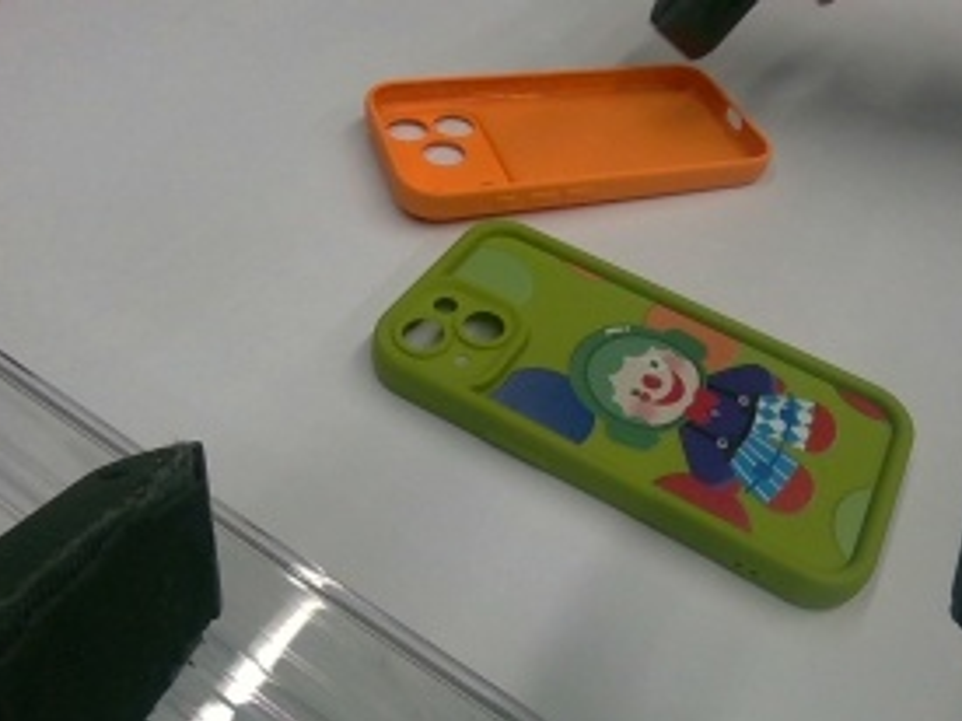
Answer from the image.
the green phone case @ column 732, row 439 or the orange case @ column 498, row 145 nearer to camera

green phone case

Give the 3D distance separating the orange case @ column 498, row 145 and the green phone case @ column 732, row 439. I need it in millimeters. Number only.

159

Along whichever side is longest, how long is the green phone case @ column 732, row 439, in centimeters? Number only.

14.9

